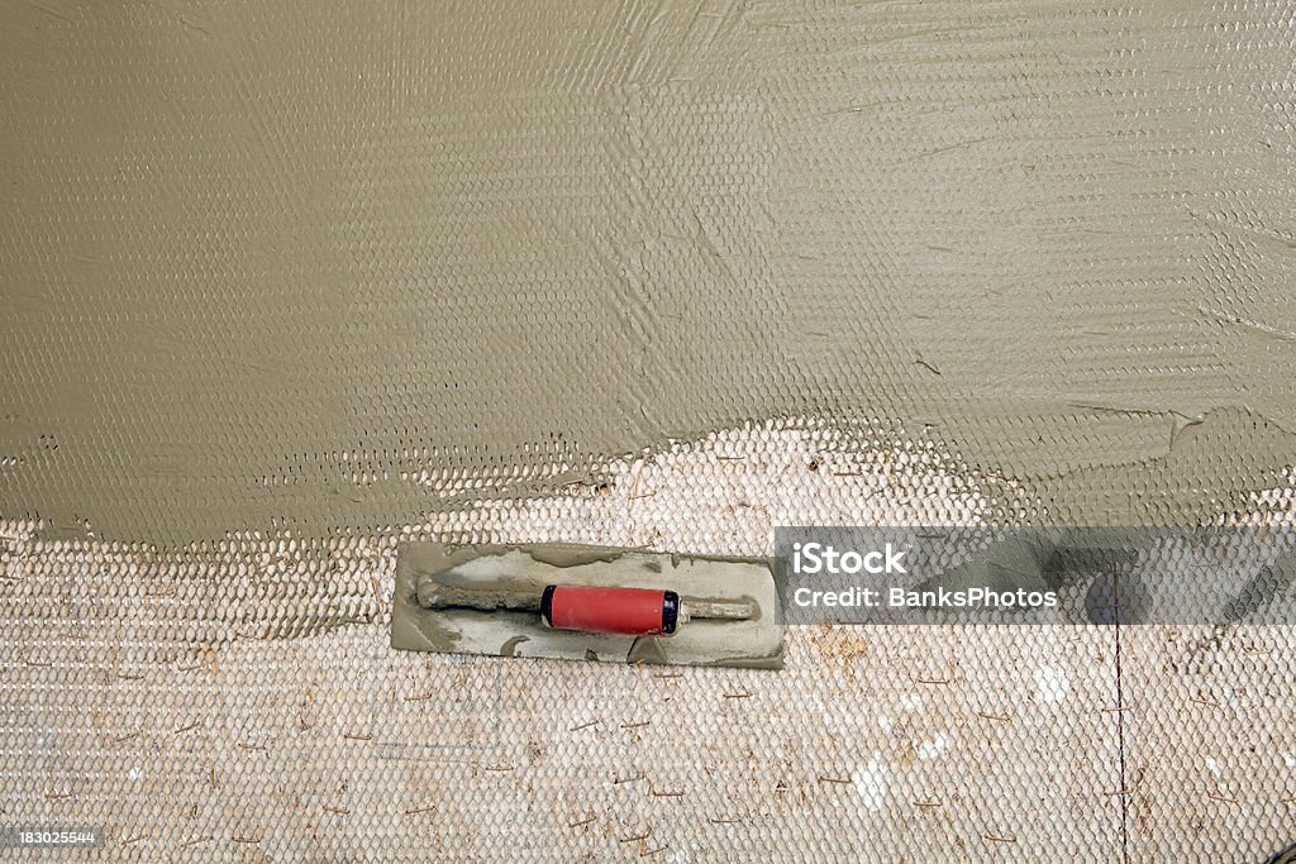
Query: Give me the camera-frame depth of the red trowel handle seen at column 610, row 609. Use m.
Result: Relative to the camera, the red trowel handle seen at column 610, row 609 sits at a depth of 0.933 metres.
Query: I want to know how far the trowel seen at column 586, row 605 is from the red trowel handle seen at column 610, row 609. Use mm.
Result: The red trowel handle seen at column 610, row 609 lies at a distance from the trowel seen at column 586, row 605 of about 22 millimetres.
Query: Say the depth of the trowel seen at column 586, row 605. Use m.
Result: The z-distance from the camera to the trowel seen at column 586, row 605 is 0.937 metres.
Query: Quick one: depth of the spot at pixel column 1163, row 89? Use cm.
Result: The spot at pixel column 1163, row 89 has a depth from the camera of 105.2 centimetres.
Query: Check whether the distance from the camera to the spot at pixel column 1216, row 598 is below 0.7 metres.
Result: No.
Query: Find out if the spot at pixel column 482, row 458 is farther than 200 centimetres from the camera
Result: No.
